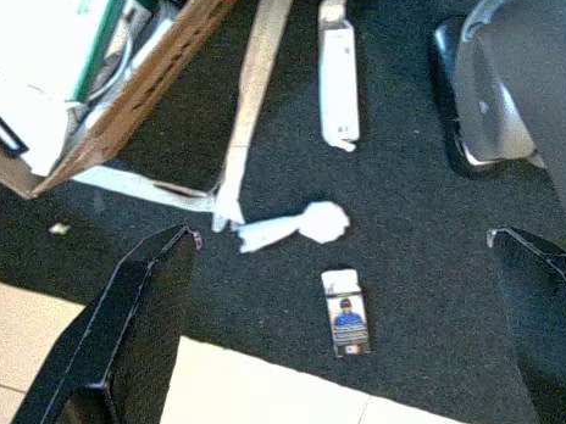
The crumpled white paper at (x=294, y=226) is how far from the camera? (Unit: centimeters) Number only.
62.7

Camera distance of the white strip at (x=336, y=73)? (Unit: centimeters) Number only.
55.1

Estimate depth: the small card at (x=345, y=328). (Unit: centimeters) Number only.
66.2

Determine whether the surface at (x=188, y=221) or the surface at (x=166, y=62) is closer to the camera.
surface at (x=166, y=62)

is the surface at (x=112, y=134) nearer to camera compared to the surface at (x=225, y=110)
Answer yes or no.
Yes

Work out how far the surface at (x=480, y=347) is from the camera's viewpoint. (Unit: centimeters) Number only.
67.4

